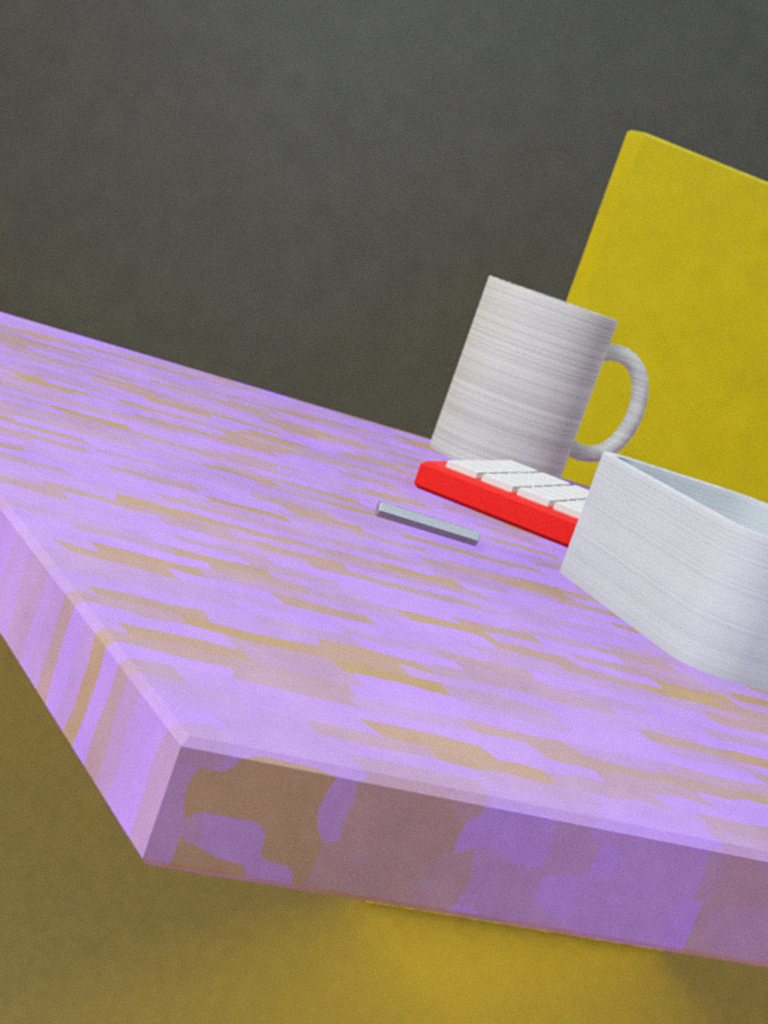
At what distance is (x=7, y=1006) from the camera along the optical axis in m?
2.258

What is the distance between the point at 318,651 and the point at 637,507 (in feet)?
0.891

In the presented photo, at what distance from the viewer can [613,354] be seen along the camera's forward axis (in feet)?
3.667

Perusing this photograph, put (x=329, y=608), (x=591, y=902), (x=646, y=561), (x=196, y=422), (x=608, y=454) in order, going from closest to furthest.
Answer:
(x=591, y=902) → (x=329, y=608) → (x=646, y=561) → (x=608, y=454) → (x=196, y=422)

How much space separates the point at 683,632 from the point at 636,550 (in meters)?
0.059

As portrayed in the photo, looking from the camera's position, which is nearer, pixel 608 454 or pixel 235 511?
pixel 235 511

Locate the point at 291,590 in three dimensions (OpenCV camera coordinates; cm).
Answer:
(-2.8, 2.4, 58.0)

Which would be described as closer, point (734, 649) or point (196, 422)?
point (734, 649)

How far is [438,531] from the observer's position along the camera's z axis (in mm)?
789

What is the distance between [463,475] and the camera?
90.6cm

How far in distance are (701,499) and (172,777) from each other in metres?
0.470

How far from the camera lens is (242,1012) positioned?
2.463 m

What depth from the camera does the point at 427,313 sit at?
443.0 centimetres

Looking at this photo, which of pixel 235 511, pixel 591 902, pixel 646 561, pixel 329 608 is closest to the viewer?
pixel 591 902

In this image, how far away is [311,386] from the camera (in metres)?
4.461

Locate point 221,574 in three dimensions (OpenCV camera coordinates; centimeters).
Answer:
(-4.9, 1.9, 56.8)

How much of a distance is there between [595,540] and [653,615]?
7.1cm

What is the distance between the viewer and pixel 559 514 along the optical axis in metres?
0.890

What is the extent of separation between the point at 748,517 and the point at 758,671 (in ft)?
0.509

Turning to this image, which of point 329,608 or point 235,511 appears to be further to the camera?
point 235,511

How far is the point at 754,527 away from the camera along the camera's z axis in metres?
0.832

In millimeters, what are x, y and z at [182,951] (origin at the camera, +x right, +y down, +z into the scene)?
(-275, 599, 2586)
